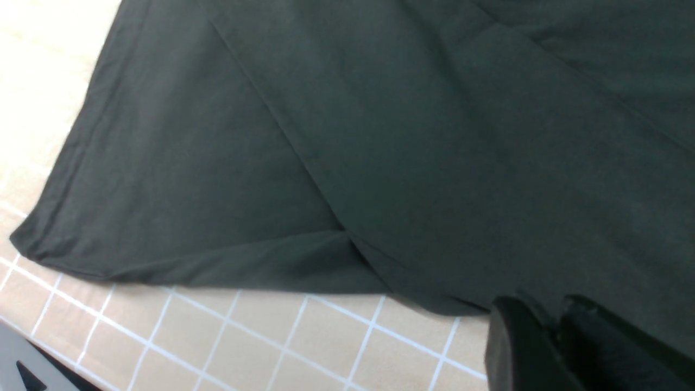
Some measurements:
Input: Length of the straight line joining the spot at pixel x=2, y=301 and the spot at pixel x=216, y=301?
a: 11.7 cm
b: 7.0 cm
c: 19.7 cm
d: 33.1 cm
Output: c
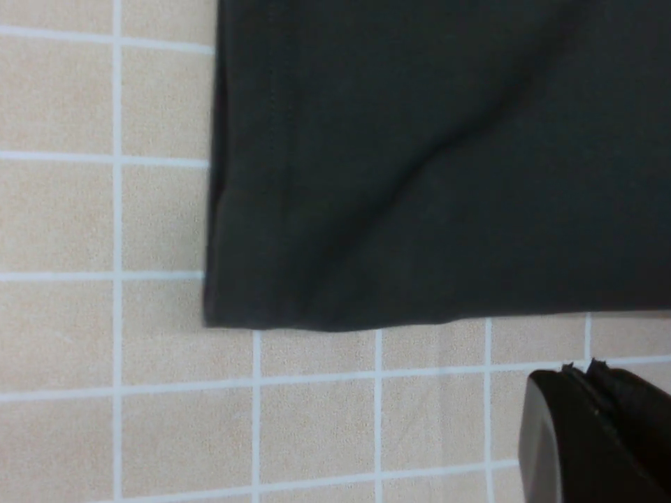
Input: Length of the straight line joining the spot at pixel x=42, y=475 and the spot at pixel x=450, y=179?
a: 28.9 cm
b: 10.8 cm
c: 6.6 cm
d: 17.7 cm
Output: d
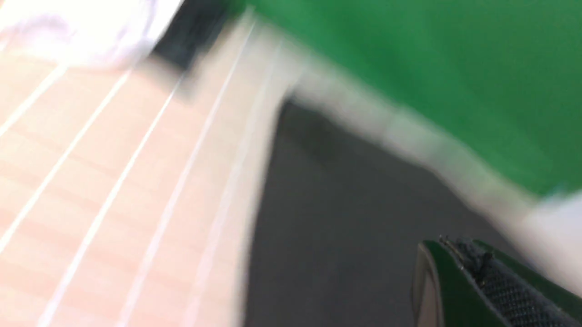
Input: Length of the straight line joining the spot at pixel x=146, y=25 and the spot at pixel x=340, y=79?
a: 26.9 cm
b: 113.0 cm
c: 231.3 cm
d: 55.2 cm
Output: a
